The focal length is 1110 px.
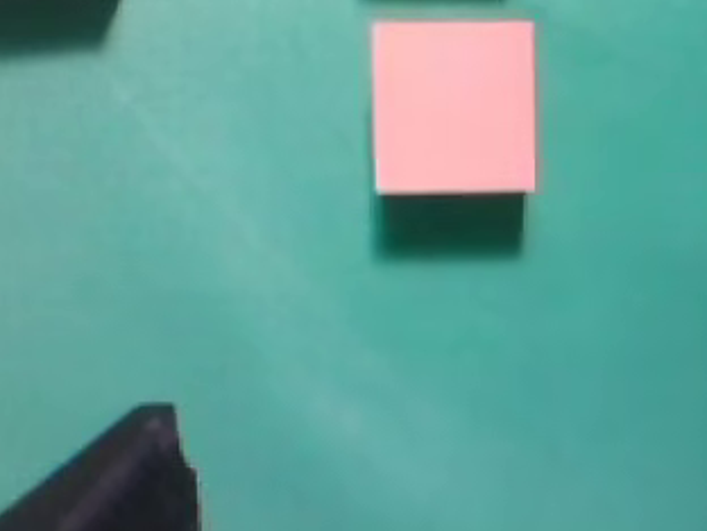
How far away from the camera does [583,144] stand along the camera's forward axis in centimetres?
22.9

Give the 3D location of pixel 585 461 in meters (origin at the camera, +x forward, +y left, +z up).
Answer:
(0.237, -0.049, -0.042)

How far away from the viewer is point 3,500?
0.811 feet

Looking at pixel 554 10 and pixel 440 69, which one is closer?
pixel 440 69

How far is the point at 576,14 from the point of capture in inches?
8.88

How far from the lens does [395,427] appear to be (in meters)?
0.239

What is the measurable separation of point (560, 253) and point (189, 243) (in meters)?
0.077

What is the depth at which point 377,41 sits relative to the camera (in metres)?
0.200

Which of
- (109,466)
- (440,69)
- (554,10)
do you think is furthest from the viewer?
(554,10)

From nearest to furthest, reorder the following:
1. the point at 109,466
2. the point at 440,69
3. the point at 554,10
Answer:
the point at 109,466, the point at 440,69, the point at 554,10

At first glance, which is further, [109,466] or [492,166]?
[492,166]

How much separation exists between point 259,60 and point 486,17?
1.88 inches

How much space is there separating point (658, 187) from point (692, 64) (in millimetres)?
27

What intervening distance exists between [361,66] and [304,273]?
0.146 feet

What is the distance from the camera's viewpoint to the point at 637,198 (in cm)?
22.9

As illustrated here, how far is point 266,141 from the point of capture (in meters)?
0.234

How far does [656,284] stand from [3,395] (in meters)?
0.136

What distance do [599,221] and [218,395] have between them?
0.087 m

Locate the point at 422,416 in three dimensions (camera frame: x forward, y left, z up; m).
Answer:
(0.239, -0.015, -0.032)

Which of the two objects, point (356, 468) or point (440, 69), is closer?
point (440, 69)

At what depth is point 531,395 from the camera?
0.236 m

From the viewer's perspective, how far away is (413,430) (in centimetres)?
23.9

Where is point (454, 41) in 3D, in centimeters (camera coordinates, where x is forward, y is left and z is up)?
(20.0, -1.8, 4.1)
